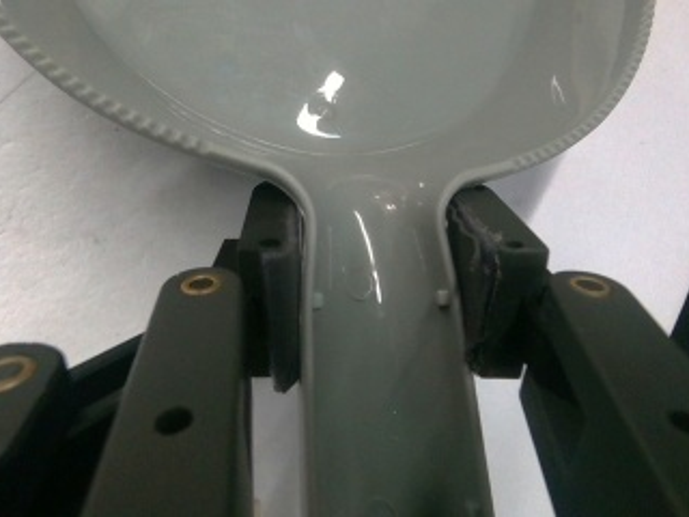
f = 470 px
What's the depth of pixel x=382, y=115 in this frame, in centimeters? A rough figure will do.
13 cm
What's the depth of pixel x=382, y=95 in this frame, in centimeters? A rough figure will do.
13 cm
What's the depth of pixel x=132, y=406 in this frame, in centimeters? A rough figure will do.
5 cm
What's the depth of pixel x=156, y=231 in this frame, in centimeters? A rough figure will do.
12 cm
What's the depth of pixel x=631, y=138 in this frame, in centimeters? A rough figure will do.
17 cm
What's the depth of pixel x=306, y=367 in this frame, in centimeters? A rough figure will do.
8 cm
